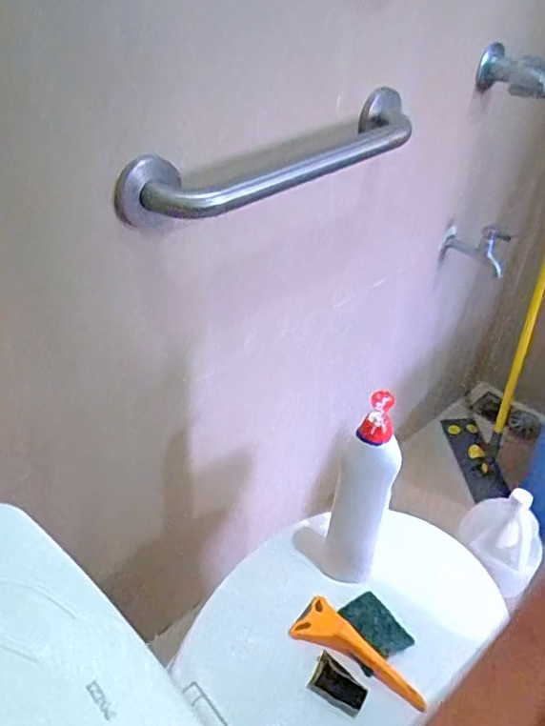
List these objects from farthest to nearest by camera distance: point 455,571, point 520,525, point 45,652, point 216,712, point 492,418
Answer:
point 492,418, point 520,525, point 455,571, point 216,712, point 45,652

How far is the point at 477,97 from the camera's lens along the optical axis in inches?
39.26

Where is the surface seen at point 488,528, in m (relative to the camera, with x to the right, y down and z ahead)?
(0.402, 0.308, 1.086)

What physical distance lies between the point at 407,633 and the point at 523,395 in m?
1.022

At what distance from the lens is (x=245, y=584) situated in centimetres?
75.2

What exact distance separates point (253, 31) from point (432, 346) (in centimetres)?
85.7

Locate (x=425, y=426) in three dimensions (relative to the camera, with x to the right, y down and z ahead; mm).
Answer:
(422, 175, 1611)

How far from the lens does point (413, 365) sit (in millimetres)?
1492

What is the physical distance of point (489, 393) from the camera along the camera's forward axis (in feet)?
5.072

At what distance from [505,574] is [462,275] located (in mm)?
573

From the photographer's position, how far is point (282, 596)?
0.740 meters

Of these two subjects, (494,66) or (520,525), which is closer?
(494,66)

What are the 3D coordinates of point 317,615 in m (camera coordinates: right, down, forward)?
(0.054, 0.303, 0.701)

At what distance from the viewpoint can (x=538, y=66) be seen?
84.4cm

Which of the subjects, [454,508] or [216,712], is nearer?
[216,712]

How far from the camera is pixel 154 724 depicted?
13.56 inches

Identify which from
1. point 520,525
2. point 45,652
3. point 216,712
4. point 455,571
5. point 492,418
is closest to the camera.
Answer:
point 45,652

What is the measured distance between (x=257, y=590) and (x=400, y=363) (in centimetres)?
88.5

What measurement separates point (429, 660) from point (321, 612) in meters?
0.136

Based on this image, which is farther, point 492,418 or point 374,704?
point 492,418

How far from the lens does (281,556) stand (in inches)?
30.92

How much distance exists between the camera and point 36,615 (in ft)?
1.264

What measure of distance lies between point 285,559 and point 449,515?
73.4cm
